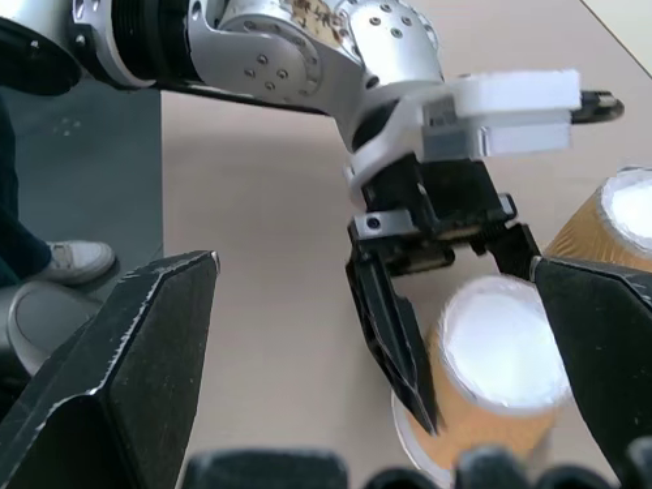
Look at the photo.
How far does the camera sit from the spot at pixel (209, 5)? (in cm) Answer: 23.7 centimetres
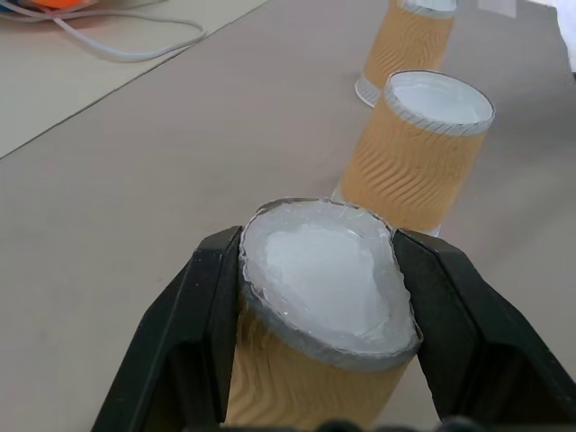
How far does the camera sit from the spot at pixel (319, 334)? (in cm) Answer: 7.5 centimetres
